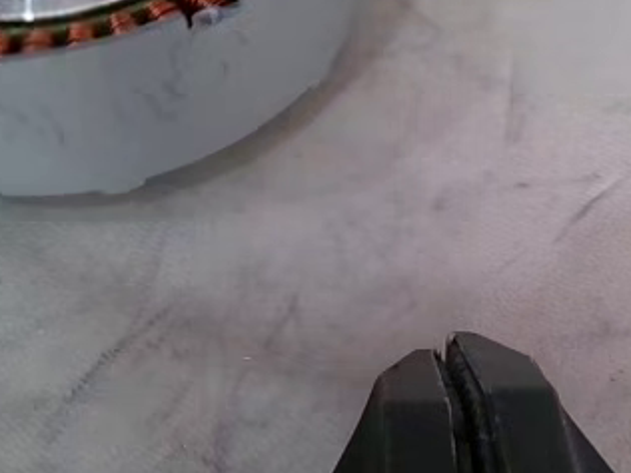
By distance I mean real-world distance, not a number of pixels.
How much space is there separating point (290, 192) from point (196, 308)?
2.3 centimetres

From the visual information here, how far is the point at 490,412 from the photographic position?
0.244 ft

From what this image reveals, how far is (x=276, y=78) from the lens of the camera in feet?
0.381

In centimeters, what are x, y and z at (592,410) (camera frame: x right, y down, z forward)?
(3.5, 2.2, 9.5)

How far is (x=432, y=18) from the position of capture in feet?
0.462

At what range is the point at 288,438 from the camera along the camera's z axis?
3.79 inches

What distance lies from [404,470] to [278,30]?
6.7cm

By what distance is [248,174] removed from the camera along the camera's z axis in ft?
0.401

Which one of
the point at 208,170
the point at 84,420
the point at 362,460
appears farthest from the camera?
the point at 208,170

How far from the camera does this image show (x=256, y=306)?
4.24 inches

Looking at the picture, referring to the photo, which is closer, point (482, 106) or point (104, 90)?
point (104, 90)

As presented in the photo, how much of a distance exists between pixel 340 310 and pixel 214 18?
0.134 feet

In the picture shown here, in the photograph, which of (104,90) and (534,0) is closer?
(104,90)

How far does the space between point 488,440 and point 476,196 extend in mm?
53

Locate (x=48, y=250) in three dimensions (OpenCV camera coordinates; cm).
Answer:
(-3.8, 0.2, 11.6)

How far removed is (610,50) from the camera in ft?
0.432

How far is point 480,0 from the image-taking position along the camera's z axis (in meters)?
0.142

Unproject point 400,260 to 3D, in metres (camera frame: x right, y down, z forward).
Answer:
(0.012, 0.004, 0.111)

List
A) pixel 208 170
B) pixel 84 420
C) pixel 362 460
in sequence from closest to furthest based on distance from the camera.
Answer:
pixel 362 460, pixel 84 420, pixel 208 170

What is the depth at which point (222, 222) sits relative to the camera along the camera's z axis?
0.117 m

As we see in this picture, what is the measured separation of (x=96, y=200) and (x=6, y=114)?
2.0cm

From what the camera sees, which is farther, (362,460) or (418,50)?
(418,50)
